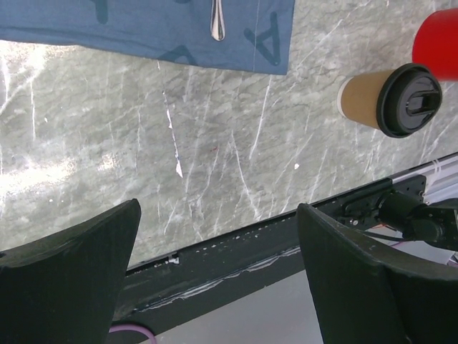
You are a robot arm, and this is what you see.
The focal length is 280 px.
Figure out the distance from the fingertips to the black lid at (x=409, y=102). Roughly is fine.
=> 30cm.
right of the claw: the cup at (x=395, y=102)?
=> Yes.
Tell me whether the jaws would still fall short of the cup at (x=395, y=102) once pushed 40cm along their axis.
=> No.
